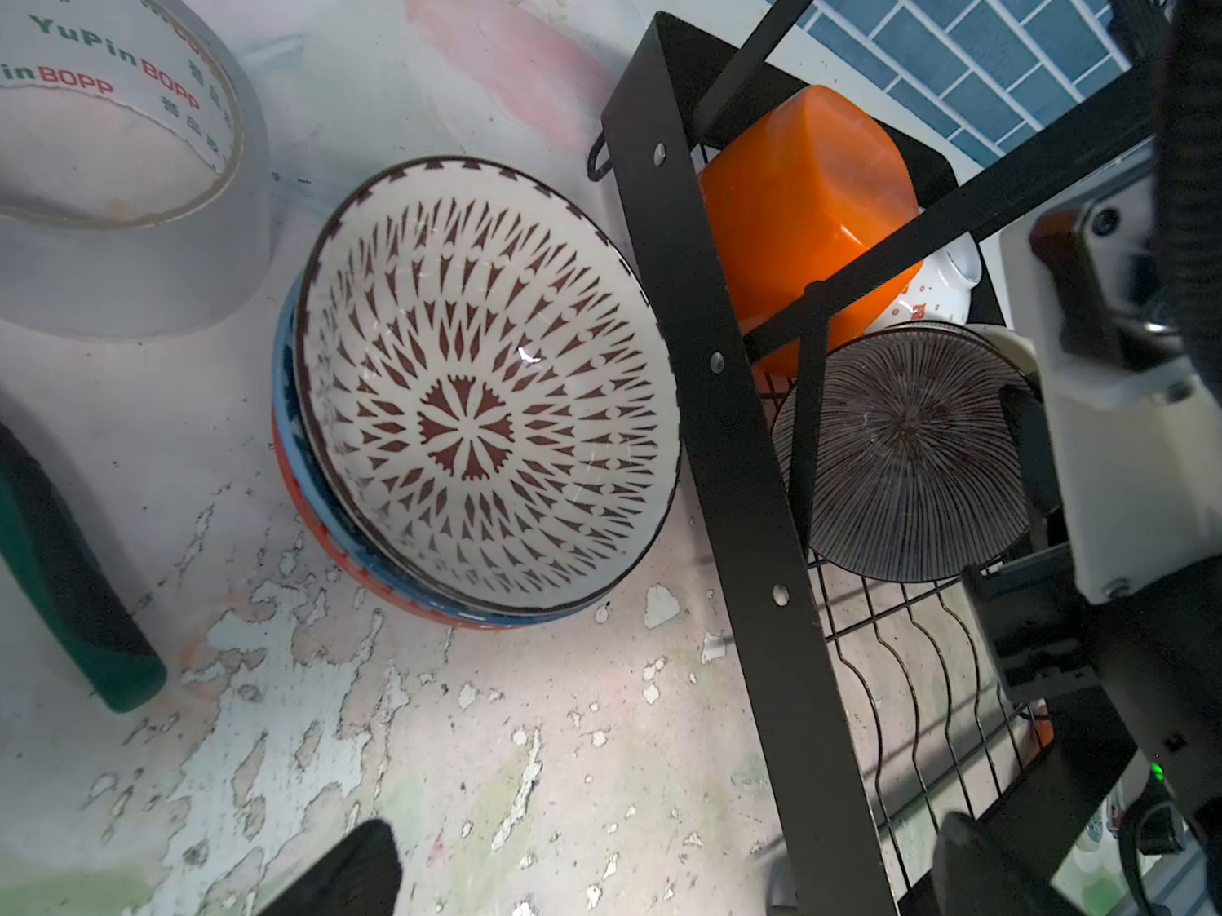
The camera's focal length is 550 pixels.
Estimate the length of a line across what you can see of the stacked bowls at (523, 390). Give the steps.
Physical size ≈ 11.5 cm
Opposite edges: (275, 397), (675, 386)
Apparent size = sqrt((675 - 275)^2 + (397 - 386)^2) = 400 px
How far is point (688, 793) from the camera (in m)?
0.248
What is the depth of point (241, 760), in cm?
16.6
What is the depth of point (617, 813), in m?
0.228
